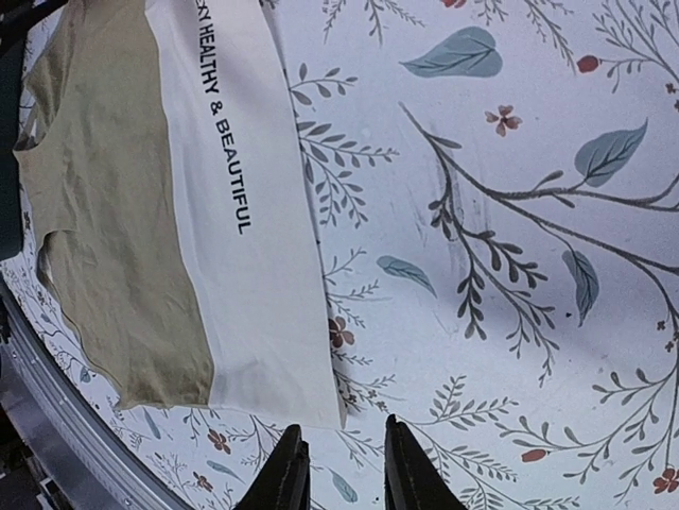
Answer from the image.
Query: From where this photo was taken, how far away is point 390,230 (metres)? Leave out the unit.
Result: 0.129
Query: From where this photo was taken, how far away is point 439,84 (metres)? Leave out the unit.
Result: 0.111
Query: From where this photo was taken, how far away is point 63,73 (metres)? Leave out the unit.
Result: 0.196
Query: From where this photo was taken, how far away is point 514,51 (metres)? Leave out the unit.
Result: 0.099
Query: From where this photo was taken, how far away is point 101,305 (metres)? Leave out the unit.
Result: 0.214
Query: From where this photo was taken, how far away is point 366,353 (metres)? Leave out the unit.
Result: 0.143
